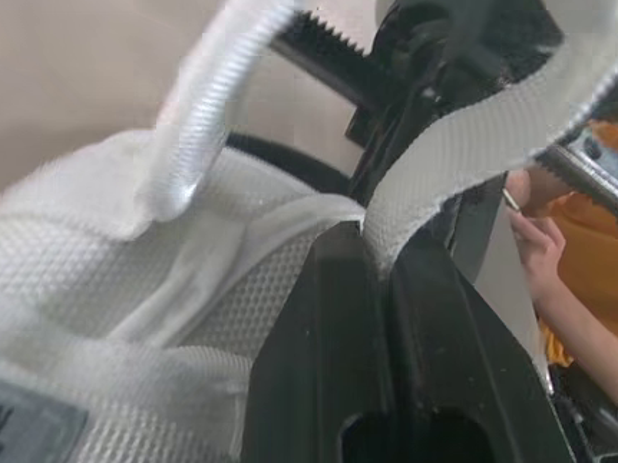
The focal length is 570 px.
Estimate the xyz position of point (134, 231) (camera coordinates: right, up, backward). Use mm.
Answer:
(-26, 0, -84)

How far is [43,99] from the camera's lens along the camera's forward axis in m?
0.13

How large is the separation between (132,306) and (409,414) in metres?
0.04

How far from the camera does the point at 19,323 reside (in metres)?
0.07

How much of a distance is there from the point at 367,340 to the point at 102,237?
42mm

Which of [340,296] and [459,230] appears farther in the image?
[459,230]

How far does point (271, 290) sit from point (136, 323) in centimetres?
2.3

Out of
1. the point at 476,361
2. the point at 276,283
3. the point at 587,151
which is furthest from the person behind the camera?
the point at 587,151

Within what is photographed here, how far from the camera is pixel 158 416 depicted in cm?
7.3

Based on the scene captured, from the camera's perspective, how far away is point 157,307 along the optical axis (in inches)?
3.32

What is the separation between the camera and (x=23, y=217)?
0.08 metres

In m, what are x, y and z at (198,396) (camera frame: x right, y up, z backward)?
(-0.015, -0.023, -0.080)

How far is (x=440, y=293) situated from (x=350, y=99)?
0.309 feet

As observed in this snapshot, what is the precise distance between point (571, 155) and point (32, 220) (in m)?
0.12

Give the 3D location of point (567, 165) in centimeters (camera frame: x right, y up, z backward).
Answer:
(6.2, 1.6, -13.4)

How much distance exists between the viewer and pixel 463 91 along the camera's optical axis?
0.12m

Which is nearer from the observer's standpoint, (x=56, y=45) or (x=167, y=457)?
(x=167, y=457)

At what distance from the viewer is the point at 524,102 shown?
67 mm

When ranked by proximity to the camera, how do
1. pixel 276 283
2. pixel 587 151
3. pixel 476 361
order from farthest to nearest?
1. pixel 587 151
2. pixel 276 283
3. pixel 476 361

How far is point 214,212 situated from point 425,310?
44mm

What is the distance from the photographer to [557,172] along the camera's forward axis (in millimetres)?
137

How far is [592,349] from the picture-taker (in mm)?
844

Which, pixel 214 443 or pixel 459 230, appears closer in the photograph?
pixel 214 443
